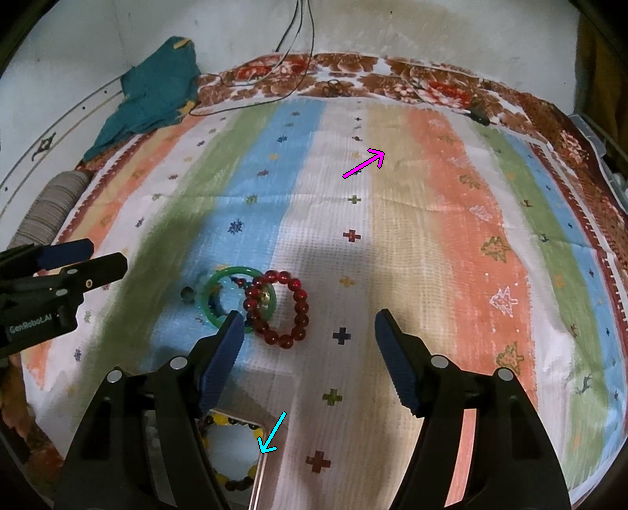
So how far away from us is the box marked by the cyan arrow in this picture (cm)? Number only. 10.5
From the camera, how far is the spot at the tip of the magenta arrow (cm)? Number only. 36.6
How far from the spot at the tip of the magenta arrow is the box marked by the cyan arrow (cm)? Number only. 41.3
